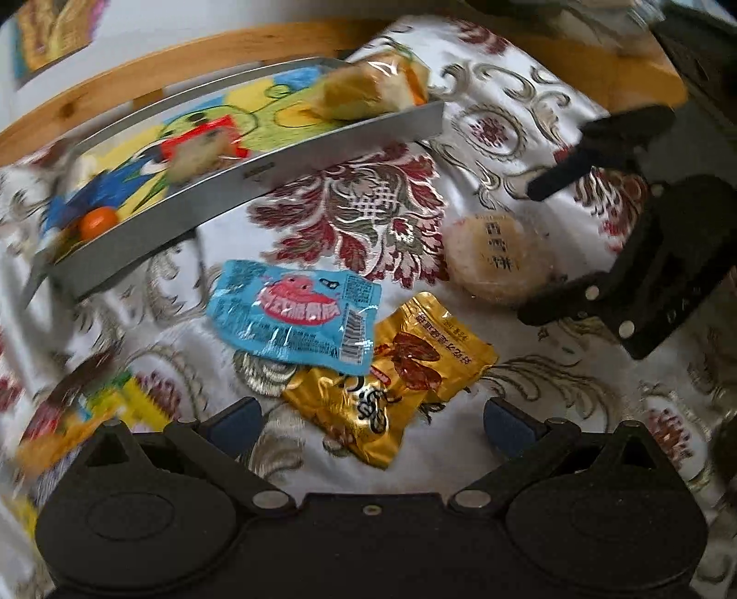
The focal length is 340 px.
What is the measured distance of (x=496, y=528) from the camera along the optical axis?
0.051 m

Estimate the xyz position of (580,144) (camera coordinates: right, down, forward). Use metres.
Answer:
(0.136, -0.112, 0.173)

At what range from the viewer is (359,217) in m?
0.229

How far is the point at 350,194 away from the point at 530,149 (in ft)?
0.610

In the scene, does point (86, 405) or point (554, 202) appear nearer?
point (86, 405)

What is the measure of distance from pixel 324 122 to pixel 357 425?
0.281m

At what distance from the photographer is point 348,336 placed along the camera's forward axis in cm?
17.5

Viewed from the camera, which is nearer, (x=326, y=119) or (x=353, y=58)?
(x=326, y=119)

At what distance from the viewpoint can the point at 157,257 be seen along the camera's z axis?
0.691 ft

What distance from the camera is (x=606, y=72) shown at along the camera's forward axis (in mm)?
322

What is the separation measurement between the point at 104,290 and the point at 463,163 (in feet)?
1.011

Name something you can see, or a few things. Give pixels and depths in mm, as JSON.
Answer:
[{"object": "gold foil snack packet", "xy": [392, 383], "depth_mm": 169}]

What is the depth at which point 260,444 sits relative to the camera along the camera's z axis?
5.82 inches

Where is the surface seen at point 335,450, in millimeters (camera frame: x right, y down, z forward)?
(-18, 64, 155)

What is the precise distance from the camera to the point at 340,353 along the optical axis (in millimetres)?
171

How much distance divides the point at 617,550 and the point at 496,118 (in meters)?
0.363

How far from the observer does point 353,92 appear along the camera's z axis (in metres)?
0.235

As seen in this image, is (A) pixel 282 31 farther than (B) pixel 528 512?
Yes
